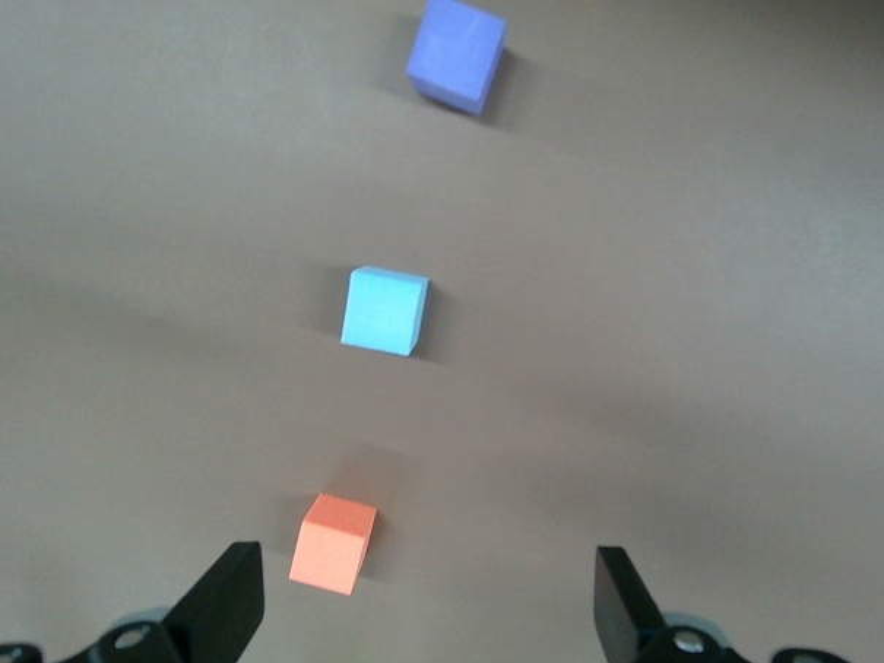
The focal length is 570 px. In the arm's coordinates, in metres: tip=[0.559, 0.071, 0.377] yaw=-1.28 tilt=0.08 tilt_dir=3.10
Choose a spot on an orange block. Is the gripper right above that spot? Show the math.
Orange block: at (336, 524)
Going straight down, the gripper lands at: (466, 338)
Gap right in the picture: about -0.123 m
Gap up in the picture: about -0.171 m
Picture right, in the arm's axes = (cos(yaw), sin(yaw)) = (cos(-1.28), sin(-1.28)) = (0.287, -0.958)
Picture up, in the arm's axes = (-sin(yaw), cos(yaw)) = (0.958, 0.287)
Move = gap right * picture right + gap up * picture up = -0.123 * (0.287, -0.958) + (-0.171) * (0.958, 0.287) = (-0.199, 0.069) m
Goal = tip + move = (0.559, 0.071) + (-0.199, 0.069) = (0.360, 0.140) m
Length of the move = sqrt((-0.199)^2 + 0.069^2) = 0.211 m
Lined up (within 0.02 m)? 0.211 >= 0.02, so no
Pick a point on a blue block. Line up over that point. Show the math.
Blue block: at (459, 40)
Going straight down, the gripper lands at: (466, 338)
Gap right in the picture: about -0.001 m
Gap up in the picture: about 0.238 m
Picture right, in the arm's axes = (cos(yaw), sin(yaw)) = (cos(-1.28), sin(-1.28)) = (0.287, -0.958)
Picture up, in the arm's axes = (-sin(yaw), cos(yaw)) = (0.958, 0.287)
Move = gap right * picture right + gap up * picture up = -0.001 * (0.287, -0.958) + 0.238 * (0.958, 0.287) = (0.228, 0.069) m
Goal = tip + move = (0.559, 0.071) + (0.228, 0.069) = (0.787, 0.140) m
Length of the move = sqrt(0.228^2 + 0.069^2) = 0.238 m
Already lined up (within 0.02 m)? 0.238 >= 0.02, so no
